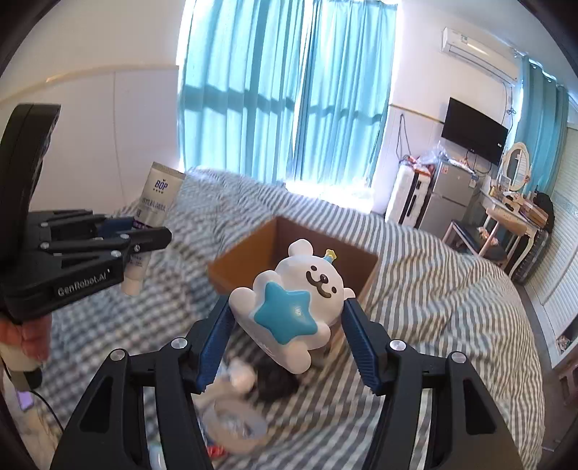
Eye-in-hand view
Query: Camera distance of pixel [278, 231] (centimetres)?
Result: About 46.1 centimetres from the camera.
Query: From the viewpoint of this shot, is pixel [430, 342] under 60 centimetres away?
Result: Yep
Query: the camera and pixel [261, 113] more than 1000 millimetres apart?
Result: Yep
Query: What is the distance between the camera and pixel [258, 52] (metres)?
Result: Around 1.140 metres.
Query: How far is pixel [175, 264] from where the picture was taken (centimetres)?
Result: Roughly 38.1 centimetres.
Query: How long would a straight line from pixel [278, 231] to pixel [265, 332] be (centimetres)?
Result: Looks like 37.8 centimetres.
